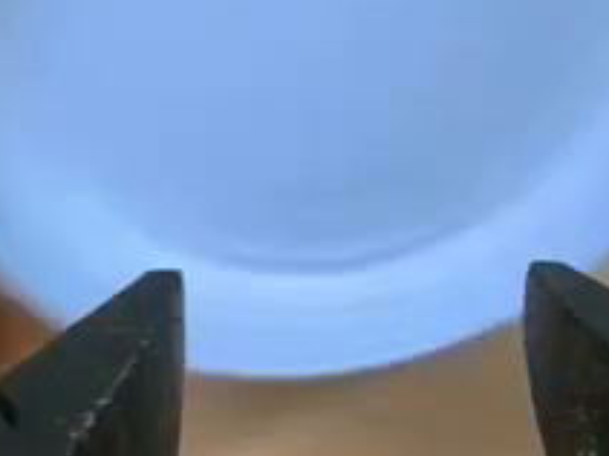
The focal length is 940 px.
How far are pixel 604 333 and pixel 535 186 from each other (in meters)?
0.116

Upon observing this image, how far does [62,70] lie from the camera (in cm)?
23.2

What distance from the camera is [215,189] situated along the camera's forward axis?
220mm

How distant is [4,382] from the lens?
77mm

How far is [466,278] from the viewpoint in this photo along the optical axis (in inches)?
7.74

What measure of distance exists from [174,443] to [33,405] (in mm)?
29

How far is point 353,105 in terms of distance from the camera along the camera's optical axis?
0.216 metres

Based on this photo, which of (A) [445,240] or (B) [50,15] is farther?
(B) [50,15]

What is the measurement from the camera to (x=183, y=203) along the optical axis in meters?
0.220

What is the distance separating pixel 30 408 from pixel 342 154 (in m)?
0.150

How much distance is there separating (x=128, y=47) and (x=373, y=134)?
0.067 meters

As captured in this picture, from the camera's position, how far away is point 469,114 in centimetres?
20.8

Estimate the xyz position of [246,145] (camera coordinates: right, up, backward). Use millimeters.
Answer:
(-14, 20, -220)

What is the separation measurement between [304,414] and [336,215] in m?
0.044

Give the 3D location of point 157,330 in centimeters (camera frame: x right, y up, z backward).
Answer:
(-1.4, -0.9, -8.8)

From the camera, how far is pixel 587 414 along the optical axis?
0.091 m

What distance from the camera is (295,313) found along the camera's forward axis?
0.653 ft

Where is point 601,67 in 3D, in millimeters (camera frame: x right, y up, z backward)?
(63, 34, -199)

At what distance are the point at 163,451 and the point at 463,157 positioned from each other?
129 mm
